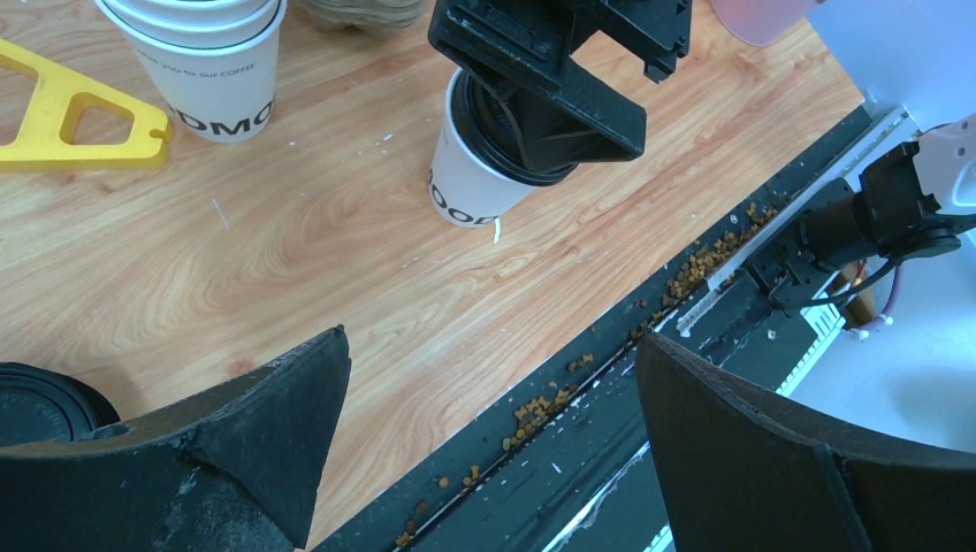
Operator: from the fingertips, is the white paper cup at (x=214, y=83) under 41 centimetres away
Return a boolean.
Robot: true
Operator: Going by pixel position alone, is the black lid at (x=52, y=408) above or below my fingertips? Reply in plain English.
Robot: The black lid at (x=52, y=408) appears below the fingertips in the 2D image.
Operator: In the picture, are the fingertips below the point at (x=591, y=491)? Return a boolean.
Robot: False.
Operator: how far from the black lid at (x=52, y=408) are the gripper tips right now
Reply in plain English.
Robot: The separation between the fingertips and the black lid at (x=52, y=408) measures 23.3 centimetres.
